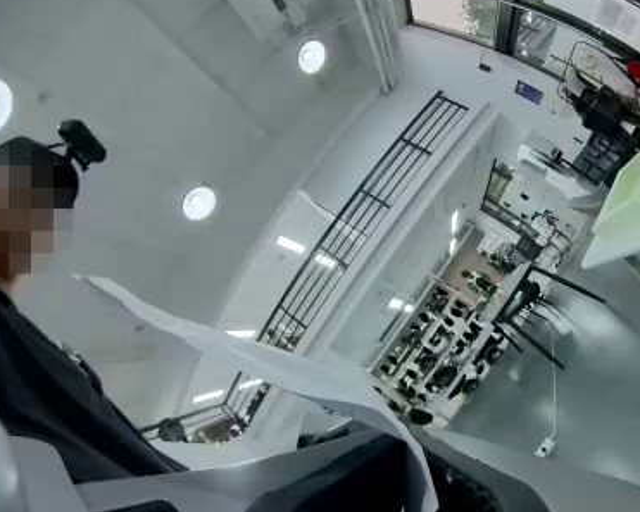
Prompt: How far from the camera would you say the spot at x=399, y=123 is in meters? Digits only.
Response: 4.81

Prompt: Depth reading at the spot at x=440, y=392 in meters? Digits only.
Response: 3.45

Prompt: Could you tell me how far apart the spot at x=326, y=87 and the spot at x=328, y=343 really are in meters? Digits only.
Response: 5.02

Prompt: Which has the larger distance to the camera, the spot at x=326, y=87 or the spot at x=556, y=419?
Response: spot at x=326, y=87

